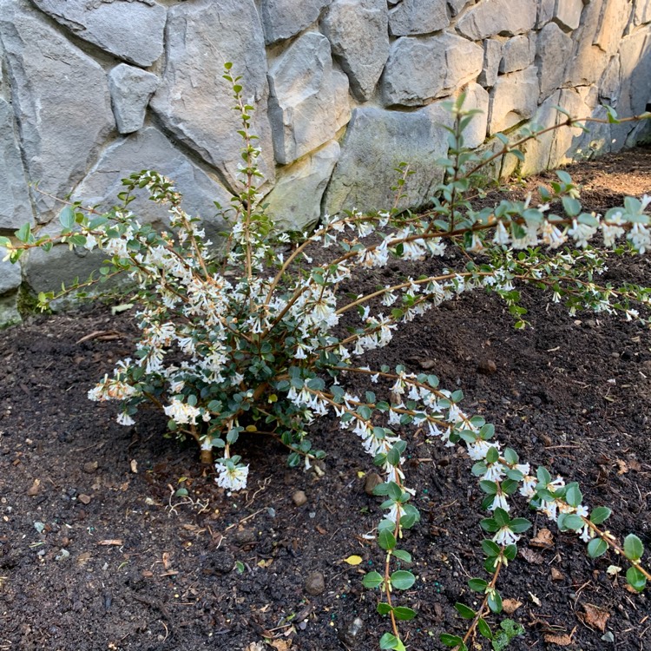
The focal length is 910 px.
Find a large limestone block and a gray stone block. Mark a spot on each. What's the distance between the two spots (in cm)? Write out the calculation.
Large limestone block: pixel (158, 161), depth ≈ 204.1 cm
Gray stone block: pixel (305, 98), depth ≈ 218.8 cm
Difference across the image ≈ 37.2 cm
Depth difference = 218.8 - 204.1 = 14.7 cm
Straight-line distance = sqrt(difference across the image^2 + depth difference^2) = sqrt(37.2^2 + 14.7^2) = 40.0 cm
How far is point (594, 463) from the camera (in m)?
1.677
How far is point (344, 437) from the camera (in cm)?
172.6
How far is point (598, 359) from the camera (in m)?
1.928
